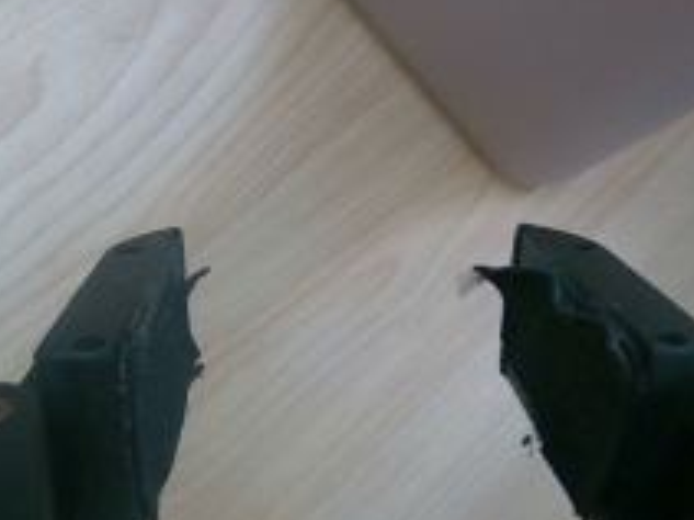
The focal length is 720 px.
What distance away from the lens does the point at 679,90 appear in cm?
19.6

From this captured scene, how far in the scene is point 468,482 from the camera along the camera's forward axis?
0.245 metres

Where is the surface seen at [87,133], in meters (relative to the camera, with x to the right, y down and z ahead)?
(-0.087, -0.042, 0.236)

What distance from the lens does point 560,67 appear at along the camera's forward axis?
219 mm

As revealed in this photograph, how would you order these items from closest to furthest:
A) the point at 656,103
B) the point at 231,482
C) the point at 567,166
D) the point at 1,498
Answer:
the point at 1,498, the point at 656,103, the point at 231,482, the point at 567,166

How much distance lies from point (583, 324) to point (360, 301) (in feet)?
0.523

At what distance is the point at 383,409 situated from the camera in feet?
0.796

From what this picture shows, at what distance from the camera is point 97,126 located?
237 millimetres

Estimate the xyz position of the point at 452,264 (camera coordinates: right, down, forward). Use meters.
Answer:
(0.037, 0.002, 0.260)

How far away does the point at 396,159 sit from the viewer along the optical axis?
0.263 meters

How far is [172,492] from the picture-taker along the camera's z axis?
0.720 feet

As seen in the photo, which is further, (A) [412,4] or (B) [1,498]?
(A) [412,4]

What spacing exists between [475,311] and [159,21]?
15.1cm

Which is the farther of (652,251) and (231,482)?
(652,251)

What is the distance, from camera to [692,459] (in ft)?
0.271

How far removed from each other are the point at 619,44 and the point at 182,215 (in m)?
0.140

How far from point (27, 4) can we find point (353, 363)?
0.164 m
